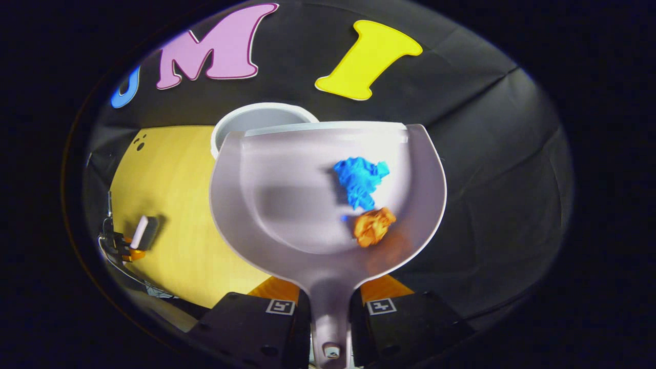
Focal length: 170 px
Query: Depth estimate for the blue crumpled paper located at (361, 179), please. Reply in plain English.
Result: About 5 inches from the camera.
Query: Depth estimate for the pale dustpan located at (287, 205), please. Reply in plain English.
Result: About 6 inches from the camera.
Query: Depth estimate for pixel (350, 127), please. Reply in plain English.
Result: About 6 inches from the camera.
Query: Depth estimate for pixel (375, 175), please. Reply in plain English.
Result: About 5 inches from the camera.
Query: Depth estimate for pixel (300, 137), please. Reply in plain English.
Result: About 6 inches from the camera.
